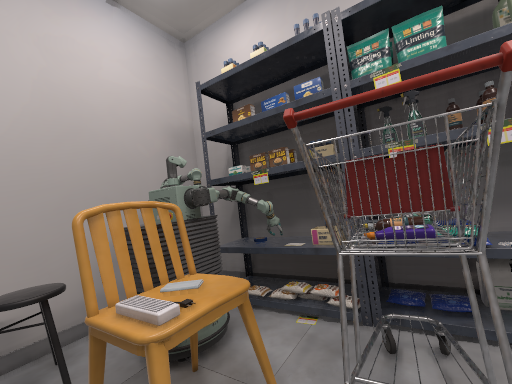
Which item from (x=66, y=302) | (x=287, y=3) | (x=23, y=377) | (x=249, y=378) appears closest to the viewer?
(x=249, y=378)

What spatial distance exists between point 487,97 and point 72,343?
108.35 inches

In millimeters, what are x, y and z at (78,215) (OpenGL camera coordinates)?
(-628, -83, -860)

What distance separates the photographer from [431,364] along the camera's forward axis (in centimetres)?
104.1

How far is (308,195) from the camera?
204.2cm

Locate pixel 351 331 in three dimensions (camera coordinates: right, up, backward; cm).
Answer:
(53.2, -77.7, -135.5)

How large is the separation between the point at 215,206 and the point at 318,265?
4.000 feet

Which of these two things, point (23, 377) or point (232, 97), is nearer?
point (23, 377)

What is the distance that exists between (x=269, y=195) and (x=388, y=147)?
1.14m

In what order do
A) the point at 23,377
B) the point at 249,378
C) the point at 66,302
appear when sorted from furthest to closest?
1. the point at 66,302
2. the point at 23,377
3. the point at 249,378

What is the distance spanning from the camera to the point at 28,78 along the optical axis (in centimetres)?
159.8

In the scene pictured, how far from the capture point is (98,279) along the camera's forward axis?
1793 millimetres

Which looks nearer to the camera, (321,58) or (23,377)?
(23,377)

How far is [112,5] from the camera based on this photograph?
2144mm

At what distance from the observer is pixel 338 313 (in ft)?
4.77

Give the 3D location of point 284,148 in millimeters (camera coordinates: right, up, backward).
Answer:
(201, 307, -1718)

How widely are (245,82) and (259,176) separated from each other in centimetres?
89.8

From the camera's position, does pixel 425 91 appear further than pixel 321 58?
No

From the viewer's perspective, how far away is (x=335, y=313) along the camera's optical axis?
1.46 meters

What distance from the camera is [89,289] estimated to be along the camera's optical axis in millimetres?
811

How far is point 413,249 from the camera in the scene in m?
0.78

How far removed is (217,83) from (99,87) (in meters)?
0.95

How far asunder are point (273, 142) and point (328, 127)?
50.4 cm
